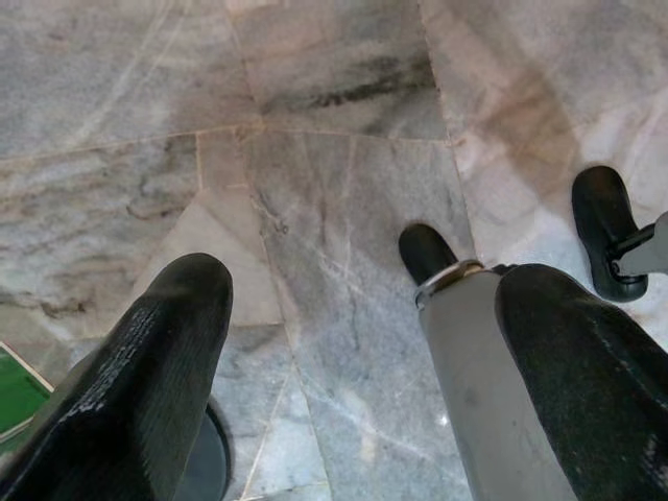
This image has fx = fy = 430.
In camera coordinates, the spot at pixel (272, 207) has a depth of 65.9 cm.
In camera coordinates, the spot at pixel (197, 54) has a depth of 65.0 cm.
In camera coordinates, the spot at pixel (381, 461) has a depth of 68.4 cm.
In camera coordinates, the spot at pixel (30, 192) has a depth of 70.7 cm.
In camera coordinates, the spot at pixel (496, 72) has a depth of 61.0 cm.
In camera coordinates, the spot at pixel (268, 310) has a depth of 67.7 cm.
